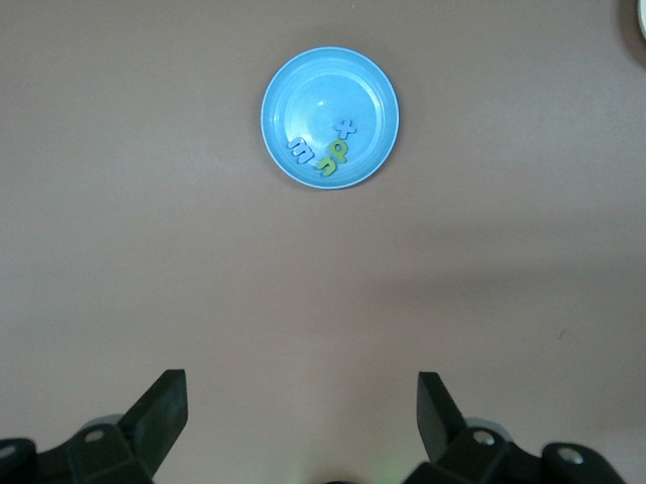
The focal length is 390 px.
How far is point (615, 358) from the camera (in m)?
0.630
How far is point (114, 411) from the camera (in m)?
0.673
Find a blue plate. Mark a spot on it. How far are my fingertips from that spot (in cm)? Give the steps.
Where the fingertips would meet: pixel (301, 394), depth ~ 16.4 cm
Blue plate: pixel (323, 91), depth ~ 57.9 cm
Forward = object depth - fingertip depth = 57.9 - 16.4 = 41.5 cm
Right of the fingertips ~ 0.6 cm
Down from the fingertips ~ -29.3 cm
Total distance = sqrt(forward**2 + right**2 + down**2) = sqrt(41.5**2 + 0.6**2 + (-29.3)**2) = 50.8 cm
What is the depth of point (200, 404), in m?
0.665
